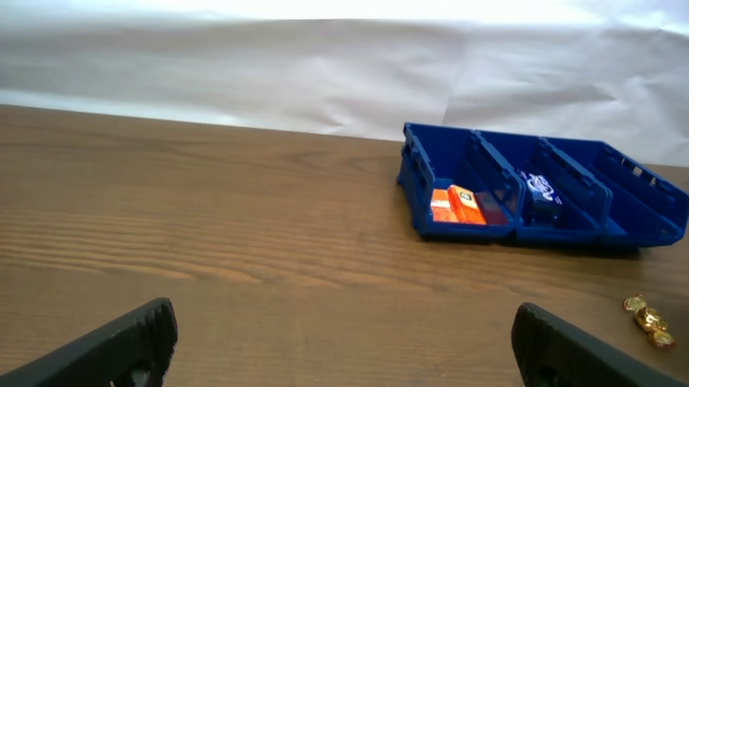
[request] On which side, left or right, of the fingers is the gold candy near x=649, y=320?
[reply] My answer: right.
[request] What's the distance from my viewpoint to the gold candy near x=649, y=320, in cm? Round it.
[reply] 32 cm or so.
